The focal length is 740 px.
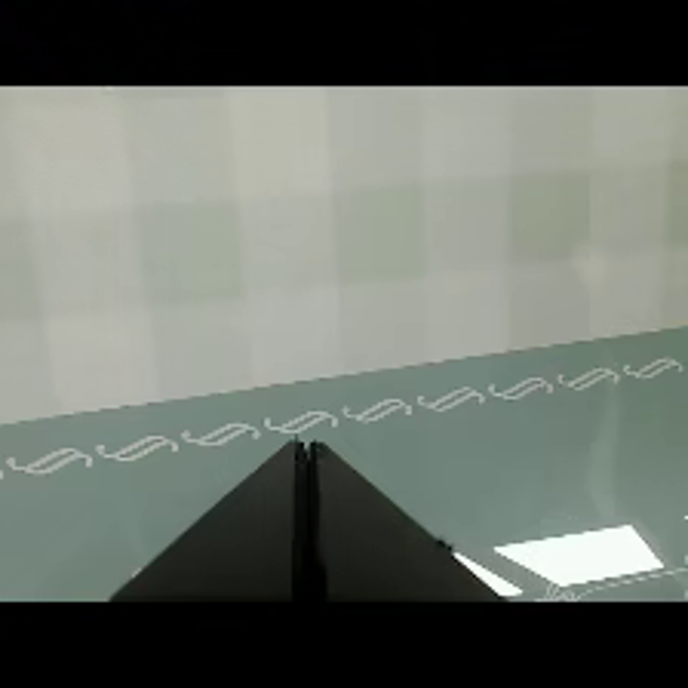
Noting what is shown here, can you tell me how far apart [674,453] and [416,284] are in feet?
0.553

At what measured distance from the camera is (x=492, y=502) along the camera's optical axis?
1.169ft

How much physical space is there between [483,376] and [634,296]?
3.26 inches

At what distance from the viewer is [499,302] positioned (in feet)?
1.091

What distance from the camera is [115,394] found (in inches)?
11.85

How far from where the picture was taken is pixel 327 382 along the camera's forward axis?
322mm

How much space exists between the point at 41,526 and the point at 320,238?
16.7 centimetres

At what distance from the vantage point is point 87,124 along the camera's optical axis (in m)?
0.276

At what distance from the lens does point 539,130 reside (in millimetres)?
318

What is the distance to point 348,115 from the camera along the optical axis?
0.978ft

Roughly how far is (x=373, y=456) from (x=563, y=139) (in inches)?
6.42

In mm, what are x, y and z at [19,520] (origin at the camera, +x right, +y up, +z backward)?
(-124, -68, -304)

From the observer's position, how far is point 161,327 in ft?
0.981

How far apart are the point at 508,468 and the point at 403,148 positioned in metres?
0.158

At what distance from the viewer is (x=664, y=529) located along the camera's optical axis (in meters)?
0.384

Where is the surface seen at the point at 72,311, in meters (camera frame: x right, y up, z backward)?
(-0.097, 0.017, -0.289)

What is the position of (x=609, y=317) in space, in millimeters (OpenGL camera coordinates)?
(136, 18, -348)

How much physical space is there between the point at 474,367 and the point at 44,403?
186mm
